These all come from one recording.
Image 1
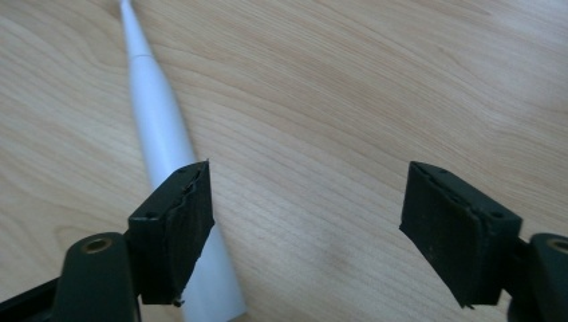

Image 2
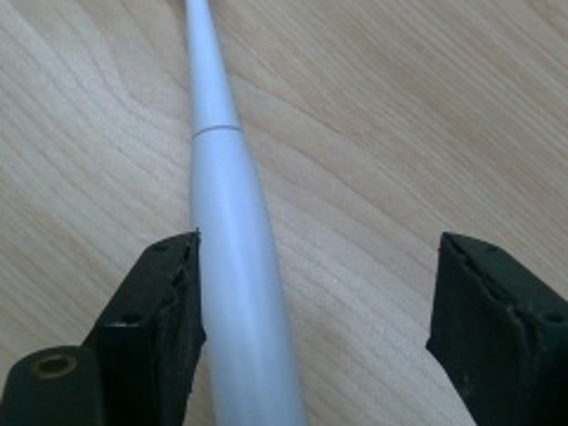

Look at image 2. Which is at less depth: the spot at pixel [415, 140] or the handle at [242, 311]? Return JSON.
{"value": "handle at [242, 311]"}

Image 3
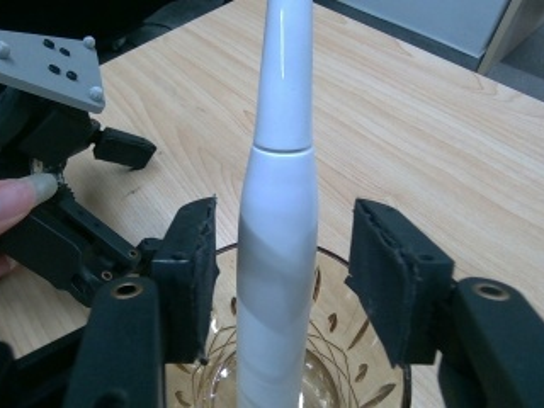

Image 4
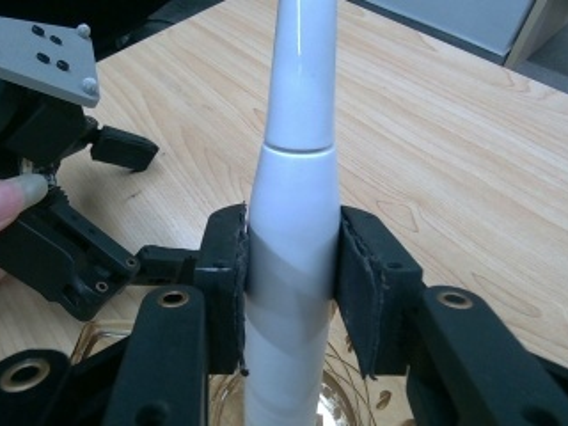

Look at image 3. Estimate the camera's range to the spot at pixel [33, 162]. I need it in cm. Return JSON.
{"value_cm": 16.9}

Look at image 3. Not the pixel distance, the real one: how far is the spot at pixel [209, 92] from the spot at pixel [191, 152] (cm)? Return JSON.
{"value_cm": 7.4}

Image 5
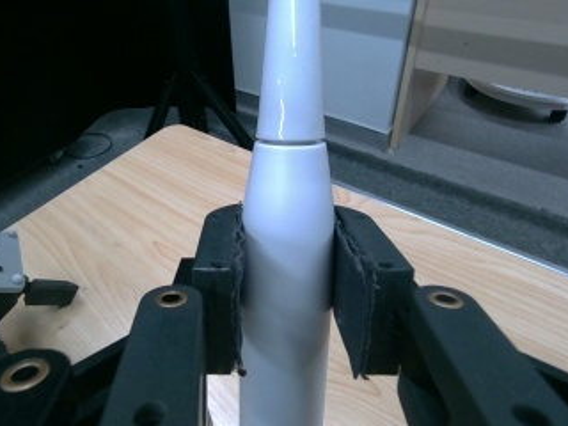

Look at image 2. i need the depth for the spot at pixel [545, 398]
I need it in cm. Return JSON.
{"value_cm": 6.9}

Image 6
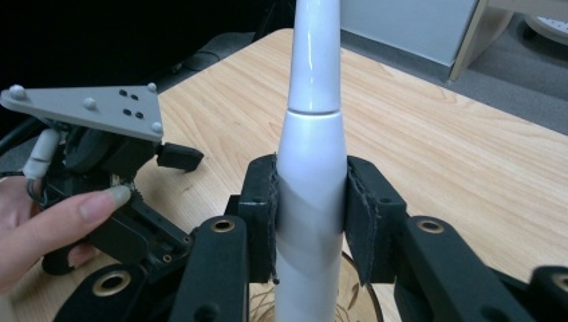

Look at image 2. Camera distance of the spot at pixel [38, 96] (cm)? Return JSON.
{"value_cm": 17.5}

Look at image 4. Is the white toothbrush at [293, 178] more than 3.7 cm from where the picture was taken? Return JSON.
{"value": true}

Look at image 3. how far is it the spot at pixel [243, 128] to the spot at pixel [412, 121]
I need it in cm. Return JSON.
{"value_cm": 13.7}

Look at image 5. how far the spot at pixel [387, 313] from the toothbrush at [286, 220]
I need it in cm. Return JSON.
{"value_cm": 2.8}

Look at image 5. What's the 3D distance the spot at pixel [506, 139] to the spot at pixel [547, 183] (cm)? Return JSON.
{"value_cm": 25.0}

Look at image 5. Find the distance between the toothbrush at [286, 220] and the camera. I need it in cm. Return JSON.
{"value_cm": 8.7}

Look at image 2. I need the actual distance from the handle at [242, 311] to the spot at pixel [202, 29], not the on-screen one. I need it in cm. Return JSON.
{"value_cm": 9.8}

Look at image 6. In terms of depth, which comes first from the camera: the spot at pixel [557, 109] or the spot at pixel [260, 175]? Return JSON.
{"value": "spot at pixel [260, 175]"}

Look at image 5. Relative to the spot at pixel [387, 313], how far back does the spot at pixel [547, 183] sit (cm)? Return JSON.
{"value_cm": 123.4}

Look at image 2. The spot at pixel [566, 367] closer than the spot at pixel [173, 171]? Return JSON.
{"value": true}

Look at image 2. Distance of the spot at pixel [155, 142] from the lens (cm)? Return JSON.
{"value_cm": 17.4}

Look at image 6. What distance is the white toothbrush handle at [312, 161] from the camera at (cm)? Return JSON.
{"value_cm": 8.5}

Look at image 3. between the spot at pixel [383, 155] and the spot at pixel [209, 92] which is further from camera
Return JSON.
{"value": "spot at pixel [209, 92]"}

